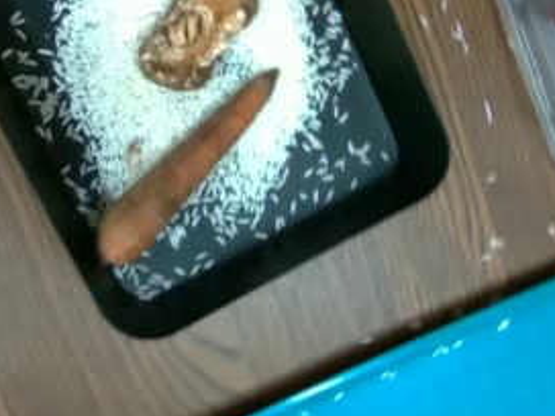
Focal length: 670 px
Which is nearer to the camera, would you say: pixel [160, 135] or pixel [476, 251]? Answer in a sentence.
Pixel [160, 135] sits closer.
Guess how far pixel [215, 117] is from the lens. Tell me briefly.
Depth: 33.1 centimetres.
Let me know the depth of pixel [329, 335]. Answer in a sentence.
It's about 37.0 centimetres away.
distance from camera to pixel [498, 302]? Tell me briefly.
38.0 centimetres.
